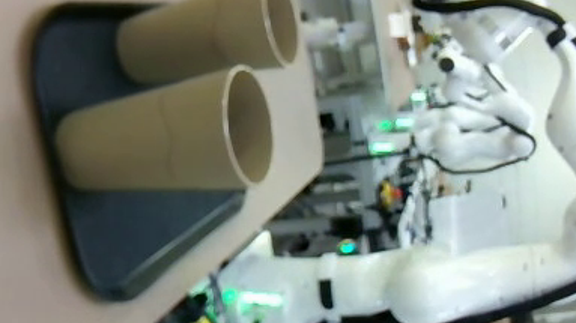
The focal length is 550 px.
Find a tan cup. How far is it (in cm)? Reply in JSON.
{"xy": [238, 24], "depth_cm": 43.8}
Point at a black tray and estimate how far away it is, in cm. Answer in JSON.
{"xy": [127, 235], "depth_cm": 49.5}
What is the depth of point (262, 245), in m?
1.095
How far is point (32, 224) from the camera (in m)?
0.391
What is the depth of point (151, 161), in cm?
37.6
